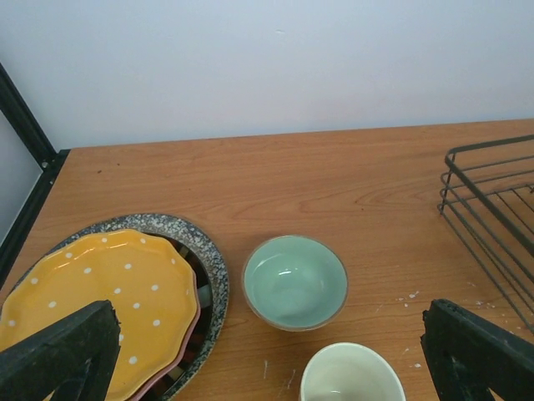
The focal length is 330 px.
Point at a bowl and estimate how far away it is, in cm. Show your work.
Position in the image: (295, 281)
Edges: (243, 283), (347, 283)
Size in pixels = 347 - 243 = 104 px
Actual size: about 11.7 cm
Distance = focal length * actual size / size in pixels = 330 * 11.7 / 104 = 37.1 cm
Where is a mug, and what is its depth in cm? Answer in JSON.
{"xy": [345, 371], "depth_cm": 29.9}
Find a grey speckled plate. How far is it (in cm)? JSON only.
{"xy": [188, 238], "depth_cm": 46.5}
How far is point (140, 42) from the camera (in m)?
0.518
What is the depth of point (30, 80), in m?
0.549
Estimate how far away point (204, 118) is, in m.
0.628
